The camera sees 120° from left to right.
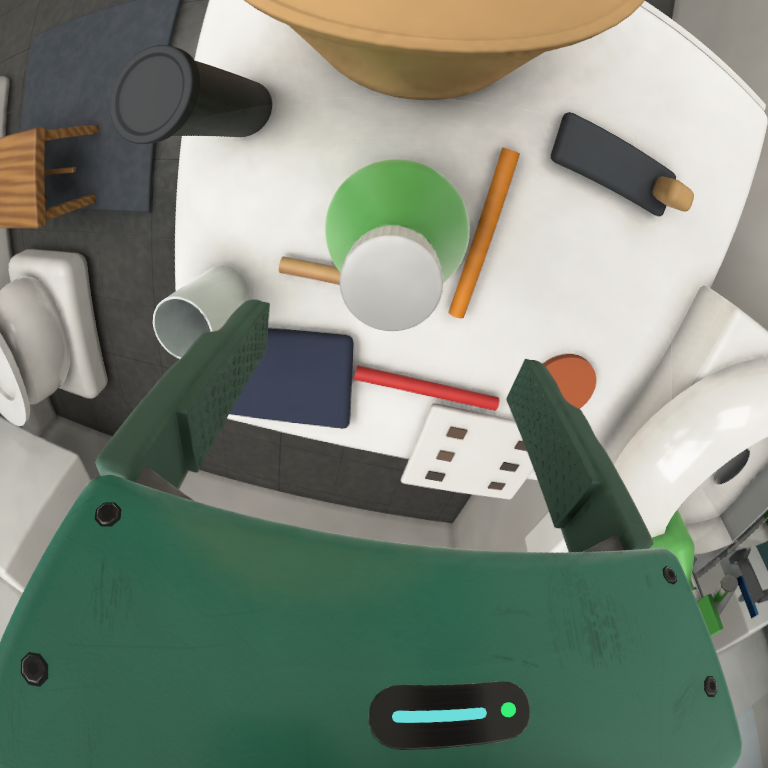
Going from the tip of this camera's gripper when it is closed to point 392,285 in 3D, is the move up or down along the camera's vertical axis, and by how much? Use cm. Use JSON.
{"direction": "up", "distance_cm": 1.7}

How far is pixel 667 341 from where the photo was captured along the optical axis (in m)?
0.341

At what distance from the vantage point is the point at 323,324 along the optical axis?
0.361m

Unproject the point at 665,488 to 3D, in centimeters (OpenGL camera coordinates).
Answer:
(30.1, -11.2, -29.9)

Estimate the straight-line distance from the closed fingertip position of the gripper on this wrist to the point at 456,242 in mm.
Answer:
60

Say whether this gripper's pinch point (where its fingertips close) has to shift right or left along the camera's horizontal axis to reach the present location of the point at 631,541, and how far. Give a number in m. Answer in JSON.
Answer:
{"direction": "right", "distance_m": 0.055}

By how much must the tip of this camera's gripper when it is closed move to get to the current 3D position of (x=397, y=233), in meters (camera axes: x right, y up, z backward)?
(-0.001, 0.032, 0.044)

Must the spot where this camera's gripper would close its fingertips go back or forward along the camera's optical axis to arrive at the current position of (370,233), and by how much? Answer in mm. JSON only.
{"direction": "back", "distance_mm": 36}

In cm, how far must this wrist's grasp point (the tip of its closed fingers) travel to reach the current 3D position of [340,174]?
21.5

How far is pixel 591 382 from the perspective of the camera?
37.2 centimetres

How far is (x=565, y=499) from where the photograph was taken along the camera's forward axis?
3.84 inches

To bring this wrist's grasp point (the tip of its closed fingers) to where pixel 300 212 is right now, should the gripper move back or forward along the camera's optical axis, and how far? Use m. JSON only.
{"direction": "forward", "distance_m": 0.150}

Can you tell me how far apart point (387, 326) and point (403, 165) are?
9.1 cm

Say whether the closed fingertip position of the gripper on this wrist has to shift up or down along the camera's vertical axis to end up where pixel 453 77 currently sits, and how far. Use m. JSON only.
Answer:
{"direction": "up", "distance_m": 0.156}

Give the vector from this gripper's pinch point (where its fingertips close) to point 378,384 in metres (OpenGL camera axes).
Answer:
(-0.011, -0.013, -0.236)

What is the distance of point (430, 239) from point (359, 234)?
0.028 meters

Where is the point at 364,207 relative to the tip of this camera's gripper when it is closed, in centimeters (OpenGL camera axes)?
(-1.3, 6.0, 0.7)

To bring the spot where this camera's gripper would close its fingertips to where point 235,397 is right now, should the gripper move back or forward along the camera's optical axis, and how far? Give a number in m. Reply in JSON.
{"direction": "back", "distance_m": 0.033}

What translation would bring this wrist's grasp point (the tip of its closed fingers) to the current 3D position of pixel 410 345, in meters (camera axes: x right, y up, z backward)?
(0.022, 0.027, -0.224)
